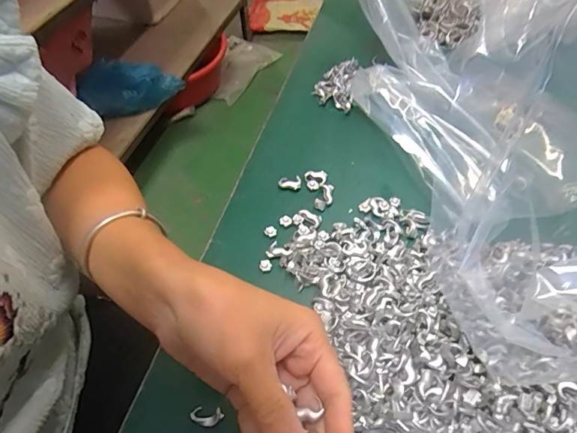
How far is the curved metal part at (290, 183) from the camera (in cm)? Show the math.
Edge pixels: (277, 185), (301, 182)
Real size ~ 2.2 cm
Apparent size = sqrt((301 - 277)**2 + (185 - 182)**2) = 24 px
Focal length ~ 440 px
Depth = focal length * real size / apparent size = 440 * 2.2 / 24 = 40.3 cm
